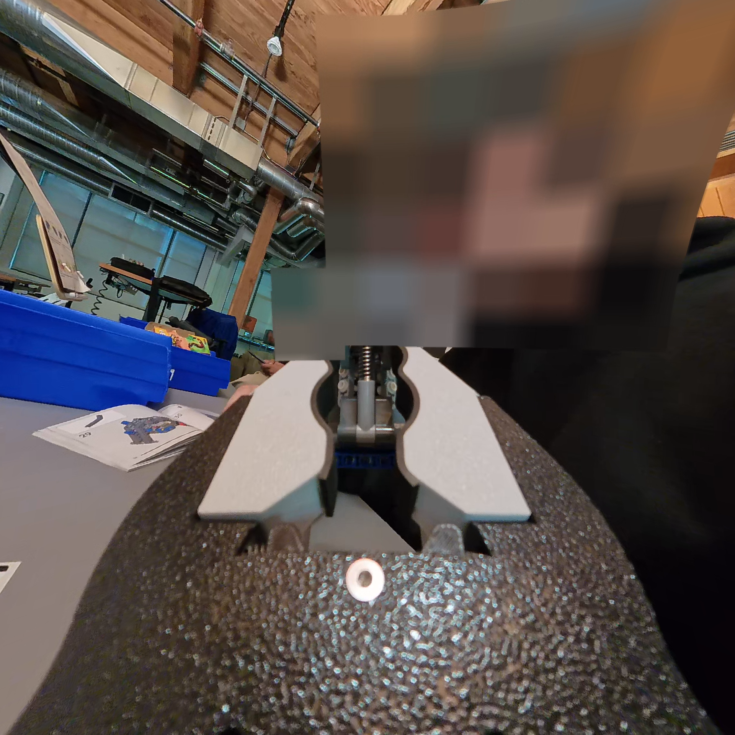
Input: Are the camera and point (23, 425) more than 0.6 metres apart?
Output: no
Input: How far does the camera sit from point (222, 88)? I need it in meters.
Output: The distance from the camera to point (222, 88) is 3.365 metres.
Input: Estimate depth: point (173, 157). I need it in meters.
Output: The depth at point (173, 157) is 4.501 metres.
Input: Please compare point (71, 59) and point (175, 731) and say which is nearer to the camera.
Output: Comparing how far point (71, 59) and point (175, 731) are from the camera, the nearer is point (175, 731).
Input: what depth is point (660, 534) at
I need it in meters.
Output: Relative to the camera, point (660, 534) sits at a depth of 0.217 metres.
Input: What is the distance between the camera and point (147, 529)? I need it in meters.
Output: In this image, the depth of point (147, 529) is roughly 0.060 metres.
